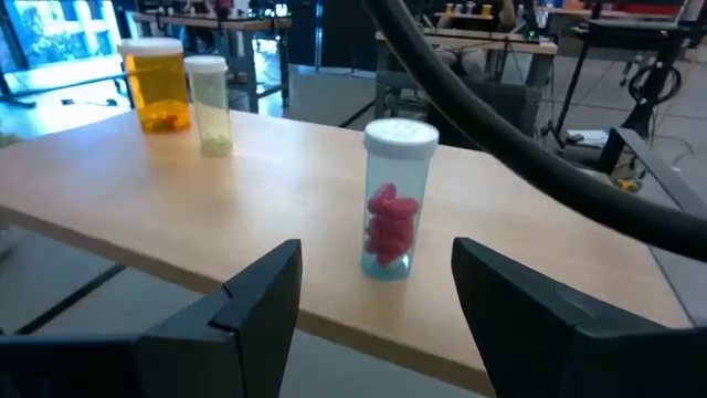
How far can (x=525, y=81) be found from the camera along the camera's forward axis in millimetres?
2836

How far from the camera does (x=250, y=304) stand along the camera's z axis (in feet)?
0.217

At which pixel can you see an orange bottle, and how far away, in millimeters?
[156, 84], 267 millimeters

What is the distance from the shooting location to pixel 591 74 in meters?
3.495

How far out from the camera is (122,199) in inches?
7.76

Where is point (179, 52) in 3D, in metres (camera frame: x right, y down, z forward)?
(-0.129, -0.109, 0.268)

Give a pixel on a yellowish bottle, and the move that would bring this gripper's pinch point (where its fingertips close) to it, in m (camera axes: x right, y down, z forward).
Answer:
[209, 104], offset (-0.107, -0.082, 0.135)

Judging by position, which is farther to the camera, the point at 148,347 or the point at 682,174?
the point at 682,174

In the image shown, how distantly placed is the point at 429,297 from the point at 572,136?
3178mm

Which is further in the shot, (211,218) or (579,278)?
(211,218)

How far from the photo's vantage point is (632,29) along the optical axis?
2413 millimetres

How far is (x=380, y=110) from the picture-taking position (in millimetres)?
3044

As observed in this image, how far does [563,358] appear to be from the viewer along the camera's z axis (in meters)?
0.063

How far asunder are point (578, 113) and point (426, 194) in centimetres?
375.7

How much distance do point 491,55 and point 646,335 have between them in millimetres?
3652

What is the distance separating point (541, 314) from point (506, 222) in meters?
0.134

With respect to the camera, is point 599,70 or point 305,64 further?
point 305,64

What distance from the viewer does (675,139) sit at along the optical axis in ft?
10.213

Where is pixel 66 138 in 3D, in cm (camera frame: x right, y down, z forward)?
(-21.4, -4.5, 26.8)
